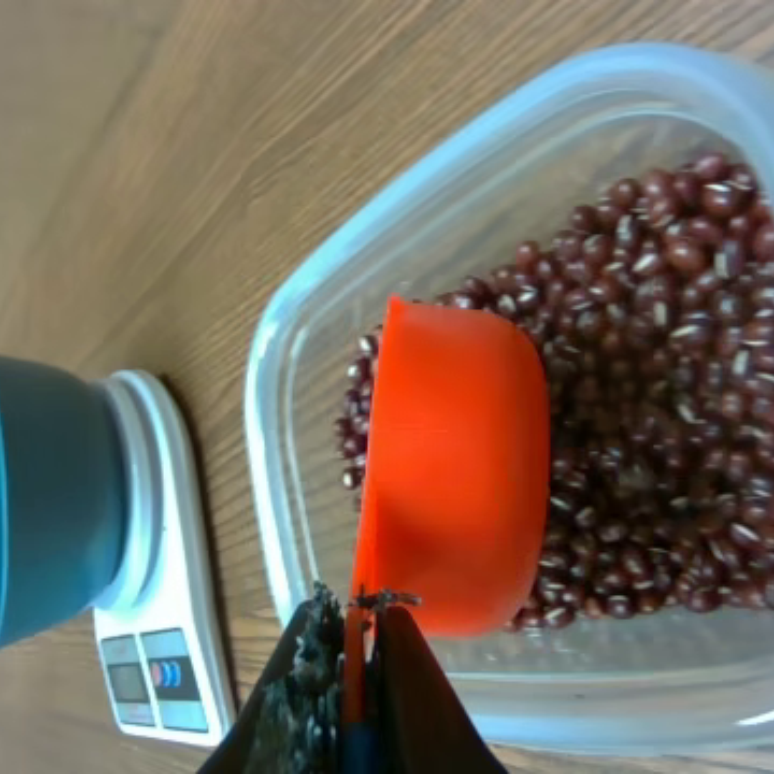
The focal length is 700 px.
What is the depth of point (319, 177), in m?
0.309
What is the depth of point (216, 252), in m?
0.385
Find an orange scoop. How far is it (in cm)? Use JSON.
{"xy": [456, 471], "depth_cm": 11.7}
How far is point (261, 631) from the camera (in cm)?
34.5
